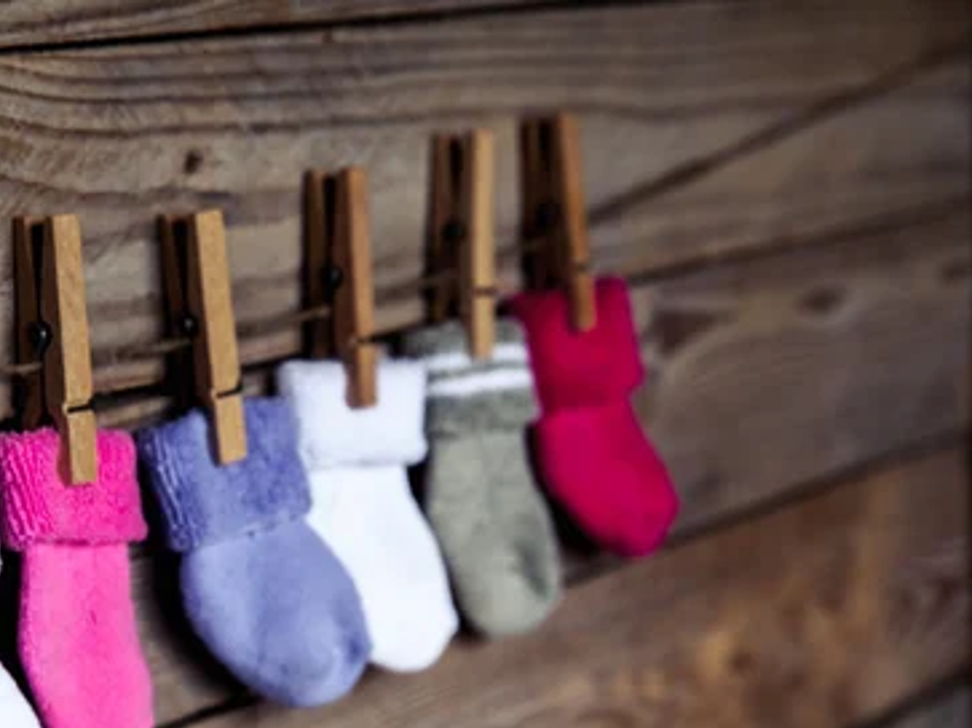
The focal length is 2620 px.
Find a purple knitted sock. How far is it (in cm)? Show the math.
Position in the image: (258, 558)
Opposite edges: (191, 413), (322, 702)
Span in the image = sqrt((322 - 191)^2 + (702 - 413)^2) = 317 px
Physical span ≈ 9.0 cm
Depth = focal length * physical span / span in the image = 2620 * 9.0 / 317 = 74.4 cm
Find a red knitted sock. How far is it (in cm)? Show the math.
Position in the image: (595, 421)
Opposite edges: (558, 290), (630, 555)
Span in the image = sqrt((630 - 558)^2 + (555 - 290)^2) = 275 px
Physical span ≈ 8.7 cm
Depth = focal length * physical span / span in the image = 2620 * 8.7 / 275 = 82.9 cm
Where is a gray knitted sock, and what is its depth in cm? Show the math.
Position in the image: (486, 480)
Opposite edges: (459, 325), (512, 632)
Span in the image = sqrt((512 - 459)^2 + (632 - 325)^2) = 312 px
Physical span ≈ 9.6 cm
Depth = focal length * physical span / span in the image = 2620 * 9.6 / 312 = 80.6 cm
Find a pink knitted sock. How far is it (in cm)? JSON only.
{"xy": [78, 595], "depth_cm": 71.9}
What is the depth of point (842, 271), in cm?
96.3
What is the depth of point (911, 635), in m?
1.04
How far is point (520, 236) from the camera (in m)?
0.84
